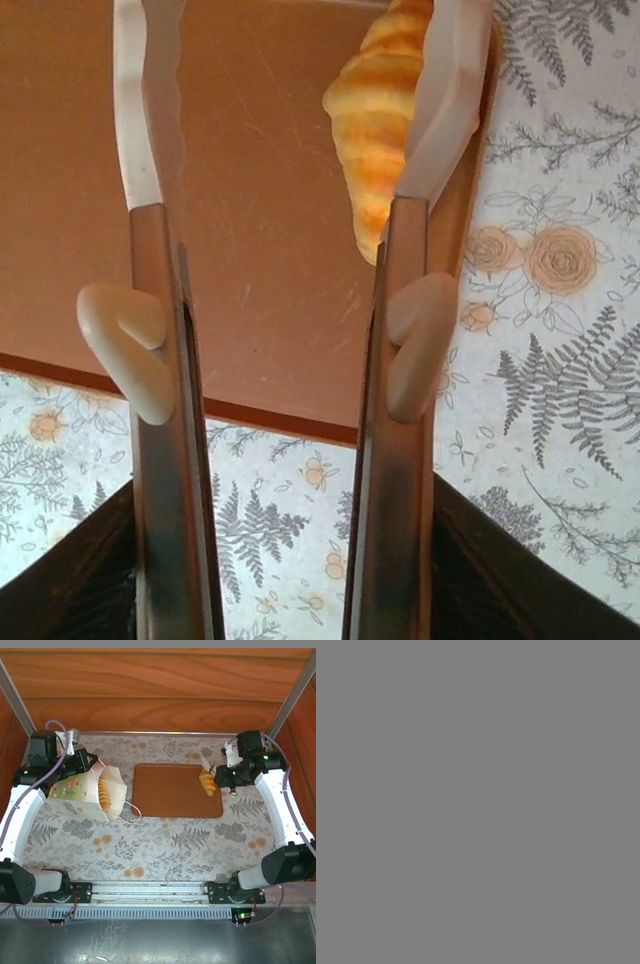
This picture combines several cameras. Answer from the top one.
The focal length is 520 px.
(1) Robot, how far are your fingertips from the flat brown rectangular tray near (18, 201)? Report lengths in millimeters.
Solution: Estimated at 319 millimeters.
